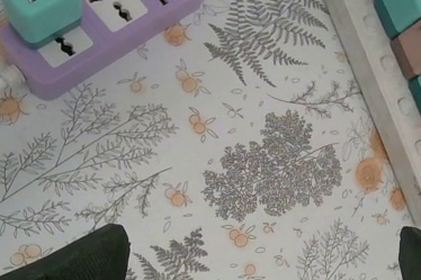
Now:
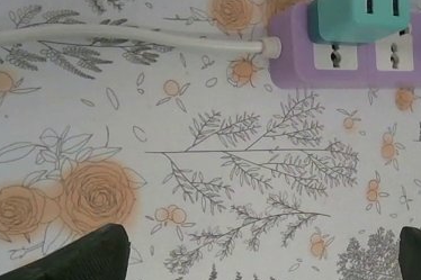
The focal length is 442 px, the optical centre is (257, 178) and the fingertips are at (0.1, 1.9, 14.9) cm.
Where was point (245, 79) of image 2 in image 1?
[16, 113]
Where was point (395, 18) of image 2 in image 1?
out of view
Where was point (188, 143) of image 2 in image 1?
[1, 192]
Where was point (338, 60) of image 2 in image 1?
[70, 47]
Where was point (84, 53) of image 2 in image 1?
out of view
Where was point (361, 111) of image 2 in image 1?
[142, 70]
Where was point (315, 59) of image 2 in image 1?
[48, 60]
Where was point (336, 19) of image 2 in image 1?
[21, 23]
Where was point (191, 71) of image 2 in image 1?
out of view
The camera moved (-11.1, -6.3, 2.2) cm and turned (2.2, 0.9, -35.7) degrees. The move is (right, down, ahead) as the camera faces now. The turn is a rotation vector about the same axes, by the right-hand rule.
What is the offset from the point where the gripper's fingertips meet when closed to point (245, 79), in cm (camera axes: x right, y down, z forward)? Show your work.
Match in image 1: (16, 113)
Lens distortion: small
Without the rotation = (16, 113) rotated by (-2.2, -0.9, 35.7) degrees = (88, -1)
Shift in x = 88 - 245 = -157 px
Pixels from centre = 88 - 257 = -169 px
Depth = (focal length · move right - pixels from centre · move ahead) / shift = (442 · (-11.1) - (-169) · 2.2) / (-157) = (-4906.2 - (-371.8)) / (-157) = -4534.4 / (-157) = 28.9 cm
Right of the camera = (x - centre x) · depth / focal length = (245 - 257) · 28.9 / 442 = -0.8 cm
Down from the camera = (y - centre y) · depth / focal length = (79 - 178) · 28.9 / 442 = -6.5 cm
Offset = (right, down, depth) - fingertips = (-0.8, -6.5, 28.9) - (0.1, 1.9, 14.9) = (-0.9, -8.4, 14.0) cm
Would the fingertips close on that exact spot? no
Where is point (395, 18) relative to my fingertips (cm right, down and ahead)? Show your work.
Match in image 1: out of view, so can't triangulate
Estimated depth ≈ 24.1 cm
Right of the camera = (x - centre x) · depth / focal length = (395 - 257) · 24.1 / 442 = 7.5 cm
Down from the camera = (y - centre y) · depth / focal length = (18 - 178) · 24.1 / 442 = -8.7 cm
Offset = (right, down, depth) - fingertips = (7.5, -8.7, 24.1) - (0.1, 1.9, 14.9) = (7.4, -10.6, 9.2) cm
Would the fingertips close on that exact spot? no
